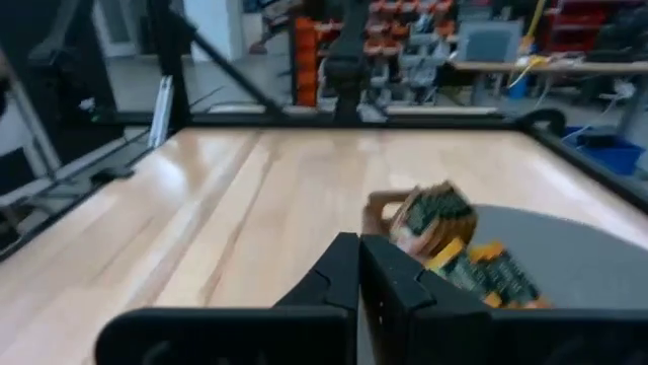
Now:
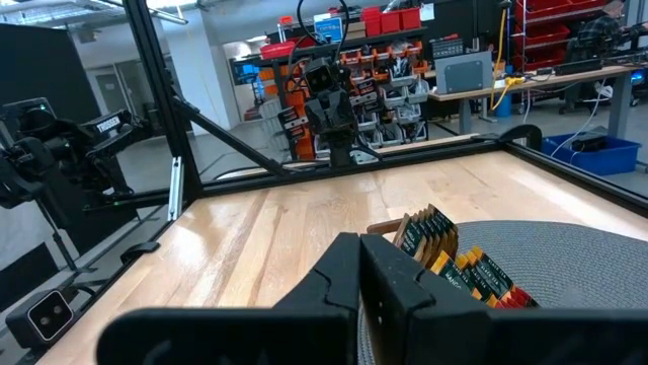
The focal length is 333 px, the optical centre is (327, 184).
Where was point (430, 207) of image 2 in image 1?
[446, 184]
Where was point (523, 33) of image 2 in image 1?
[558, 10]
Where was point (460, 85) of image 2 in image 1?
[481, 55]
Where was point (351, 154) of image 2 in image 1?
[358, 109]
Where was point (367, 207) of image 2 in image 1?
[368, 169]
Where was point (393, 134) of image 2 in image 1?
[401, 95]
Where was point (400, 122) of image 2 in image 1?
[411, 83]
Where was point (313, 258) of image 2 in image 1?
[301, 215]
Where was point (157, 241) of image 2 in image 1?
[132, 168]
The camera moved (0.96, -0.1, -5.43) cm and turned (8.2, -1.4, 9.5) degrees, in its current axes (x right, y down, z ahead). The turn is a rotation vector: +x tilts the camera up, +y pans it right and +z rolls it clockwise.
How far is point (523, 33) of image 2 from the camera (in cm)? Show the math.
In image 1: (558, 10)
Lens distortion: small
Without the rotation = (558, 10) rotated by (-8.2, 1.4, -9.5) degrees = (527, 31)
Parallax in x = 527 - 523 = 4 px, too small to triangulate
Depth ≈ 355.0 cm
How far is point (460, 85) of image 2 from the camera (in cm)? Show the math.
In image 1: (481, 55)
Lens distortion: small
Without the rotation = (481, 55) rotated by (-8.2, 1.4, -9.5) degrees = (464, 83)
Parallax in x = 464 - 460 = 4 px, too small to triangulate
Depth ≈ 214.6 cm
